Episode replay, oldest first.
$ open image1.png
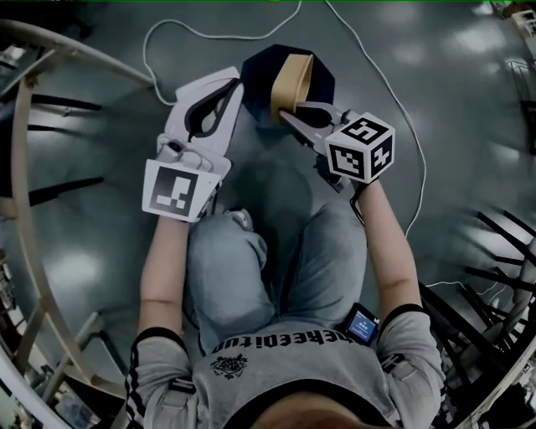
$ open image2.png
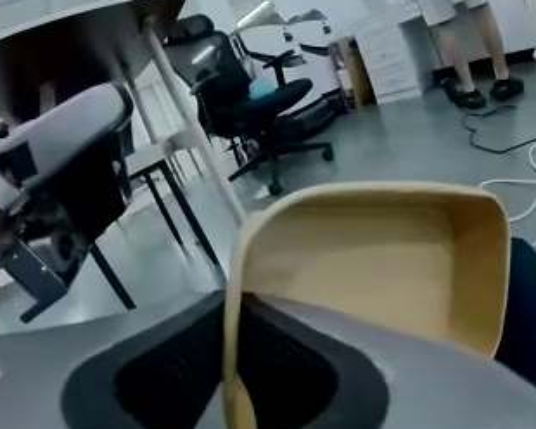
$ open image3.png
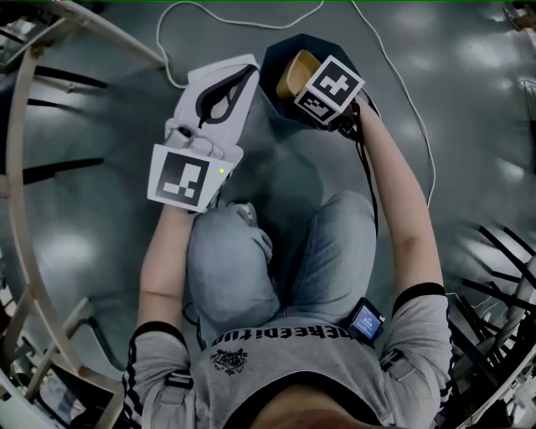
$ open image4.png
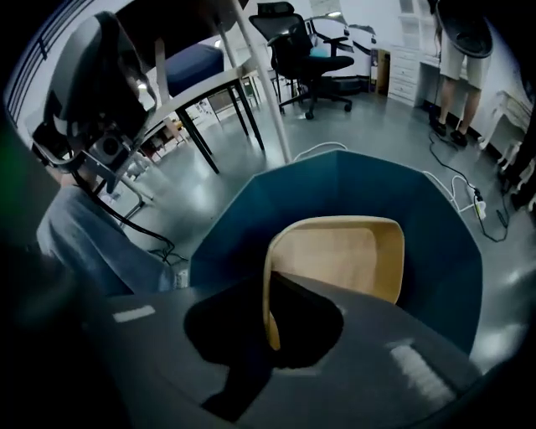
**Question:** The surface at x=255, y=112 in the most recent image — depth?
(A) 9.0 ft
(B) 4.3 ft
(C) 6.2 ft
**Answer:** (B) 4.3 ft

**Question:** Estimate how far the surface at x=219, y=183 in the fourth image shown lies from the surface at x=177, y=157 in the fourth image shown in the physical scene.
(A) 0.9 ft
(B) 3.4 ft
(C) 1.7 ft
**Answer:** (B) 3.4 ft

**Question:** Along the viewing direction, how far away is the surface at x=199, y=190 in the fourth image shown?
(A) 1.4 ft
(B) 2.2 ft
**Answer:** (B) 2.2 ft

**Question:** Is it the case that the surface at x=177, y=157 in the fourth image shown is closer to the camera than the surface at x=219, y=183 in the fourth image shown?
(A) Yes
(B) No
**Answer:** (B) No

